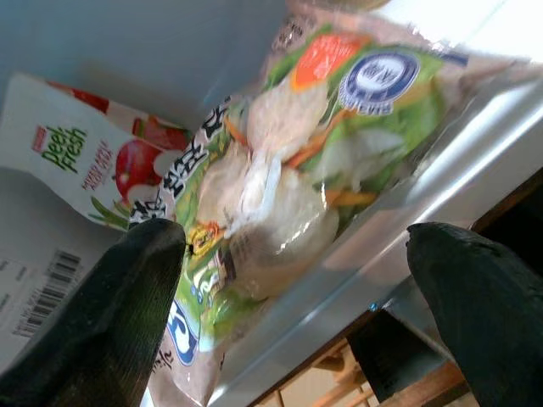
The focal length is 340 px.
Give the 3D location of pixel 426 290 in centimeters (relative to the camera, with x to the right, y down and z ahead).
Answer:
(4.2, 2.4, 9.1)

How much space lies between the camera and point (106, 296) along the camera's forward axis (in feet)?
0.203

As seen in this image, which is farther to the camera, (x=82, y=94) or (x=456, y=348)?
(x=82, y=94)

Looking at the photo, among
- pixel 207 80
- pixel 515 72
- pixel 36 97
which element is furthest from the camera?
pixel 207 80

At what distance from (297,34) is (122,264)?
0.421 ft

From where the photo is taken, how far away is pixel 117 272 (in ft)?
0.220

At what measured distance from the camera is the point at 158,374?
12.8 cm

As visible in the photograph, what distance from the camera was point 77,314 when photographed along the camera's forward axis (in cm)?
5.9

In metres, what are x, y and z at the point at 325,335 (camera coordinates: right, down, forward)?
(0.023, 0.056, 0.141)

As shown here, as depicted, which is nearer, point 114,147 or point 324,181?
point 324,181

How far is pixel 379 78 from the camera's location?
0.349 ft

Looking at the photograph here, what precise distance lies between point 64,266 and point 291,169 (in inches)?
8.31

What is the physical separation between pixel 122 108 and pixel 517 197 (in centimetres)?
24.0

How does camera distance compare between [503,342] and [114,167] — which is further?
[114,167]

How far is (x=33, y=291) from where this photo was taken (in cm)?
22.1

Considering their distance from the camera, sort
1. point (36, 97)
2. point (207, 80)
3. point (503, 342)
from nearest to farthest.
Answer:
point (503, 342), point (36, 97), point (207, 80)

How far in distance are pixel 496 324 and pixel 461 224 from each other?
0.062 m

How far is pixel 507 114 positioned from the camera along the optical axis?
3.92 inches

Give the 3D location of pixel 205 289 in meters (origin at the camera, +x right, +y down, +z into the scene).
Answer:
(-0.022, 0.031, 0.117)

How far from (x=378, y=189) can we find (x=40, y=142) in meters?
0.225

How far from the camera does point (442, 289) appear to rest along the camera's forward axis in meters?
0.083

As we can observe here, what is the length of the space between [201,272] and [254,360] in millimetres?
48

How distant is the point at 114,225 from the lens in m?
0.239
